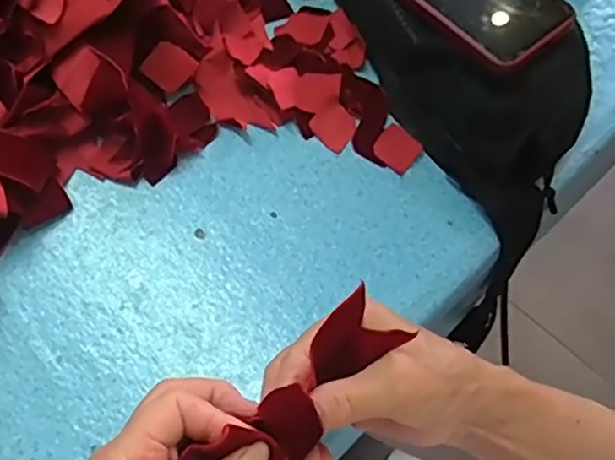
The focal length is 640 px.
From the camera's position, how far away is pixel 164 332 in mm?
456

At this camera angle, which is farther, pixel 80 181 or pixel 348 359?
pixel 80 181

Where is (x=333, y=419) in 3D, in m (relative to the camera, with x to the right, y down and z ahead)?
(0.013, 0.096, 0.317)

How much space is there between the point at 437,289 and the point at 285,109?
189 millimetres

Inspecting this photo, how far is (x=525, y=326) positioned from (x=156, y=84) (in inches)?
37.69

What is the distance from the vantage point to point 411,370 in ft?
1.078

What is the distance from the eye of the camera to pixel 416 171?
1.764 ft

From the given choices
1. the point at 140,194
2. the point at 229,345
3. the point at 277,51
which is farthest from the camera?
the point at 277,51

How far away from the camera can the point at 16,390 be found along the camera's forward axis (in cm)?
42.9

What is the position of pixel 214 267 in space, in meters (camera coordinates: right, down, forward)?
(-0.071, 0.030, 0.481)

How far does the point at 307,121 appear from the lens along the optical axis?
543 millimetres

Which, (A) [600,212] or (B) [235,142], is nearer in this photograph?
(B) [235,142]

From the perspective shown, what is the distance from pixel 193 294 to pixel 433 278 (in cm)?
18.1

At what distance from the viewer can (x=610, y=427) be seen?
1.219 feet

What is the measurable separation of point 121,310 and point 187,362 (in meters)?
0.064

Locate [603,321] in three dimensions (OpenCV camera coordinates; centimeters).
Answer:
(56.2, 18.0, 126.4)

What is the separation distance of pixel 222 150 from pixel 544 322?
3.047ft

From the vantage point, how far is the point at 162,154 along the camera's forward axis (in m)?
0.503

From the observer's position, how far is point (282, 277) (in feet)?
1.596

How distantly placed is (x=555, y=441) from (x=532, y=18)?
31.3 centimetres

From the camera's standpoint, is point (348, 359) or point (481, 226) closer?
point (348, 359)

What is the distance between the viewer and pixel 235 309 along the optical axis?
1.527 ft

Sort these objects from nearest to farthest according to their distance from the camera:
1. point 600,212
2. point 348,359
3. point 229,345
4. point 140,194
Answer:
point 348,359
point 229,345
point 140,194
point 600,212
